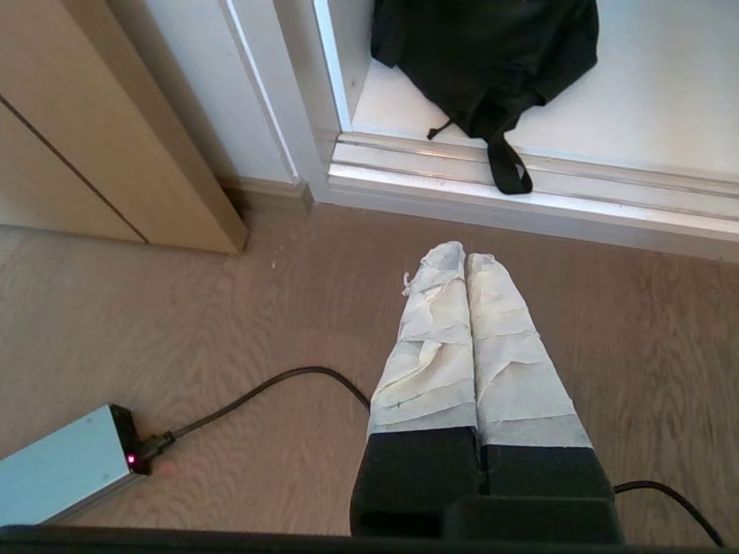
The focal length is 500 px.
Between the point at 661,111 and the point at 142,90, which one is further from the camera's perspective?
the point at 661,111

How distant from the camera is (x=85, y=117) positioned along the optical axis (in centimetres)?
55.7

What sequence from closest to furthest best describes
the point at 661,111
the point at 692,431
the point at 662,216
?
the point at 692,431
the point at 662,216
the point at 661,111

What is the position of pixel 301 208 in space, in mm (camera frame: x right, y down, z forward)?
(-111, -116, 854)

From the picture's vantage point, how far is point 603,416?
68.0 cm

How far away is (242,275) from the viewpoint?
0.835m

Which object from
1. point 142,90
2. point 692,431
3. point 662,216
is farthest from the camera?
point 662,216

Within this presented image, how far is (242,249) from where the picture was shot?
840 mm

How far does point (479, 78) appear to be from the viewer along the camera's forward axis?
78.5 centimetres

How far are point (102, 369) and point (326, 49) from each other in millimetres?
583

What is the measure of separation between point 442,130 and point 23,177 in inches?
23.97

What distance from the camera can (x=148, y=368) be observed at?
0.785 meters

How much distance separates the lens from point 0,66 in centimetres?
51.1

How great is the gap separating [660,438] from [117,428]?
0.750 metres

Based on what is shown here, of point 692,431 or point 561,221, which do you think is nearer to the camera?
point 692,431

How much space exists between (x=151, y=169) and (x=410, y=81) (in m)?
0.470

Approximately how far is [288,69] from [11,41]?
10.35 inches

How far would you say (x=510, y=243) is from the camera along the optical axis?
81.3 cm

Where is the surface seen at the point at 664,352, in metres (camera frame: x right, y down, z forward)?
(0.445, 0.113, 0.709)

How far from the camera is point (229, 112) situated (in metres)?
0.683

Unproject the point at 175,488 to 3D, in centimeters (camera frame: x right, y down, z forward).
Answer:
(-26.6, 29.2, 70.6)

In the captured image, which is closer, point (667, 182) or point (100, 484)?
point (100, 484)

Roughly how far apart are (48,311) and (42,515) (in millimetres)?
329
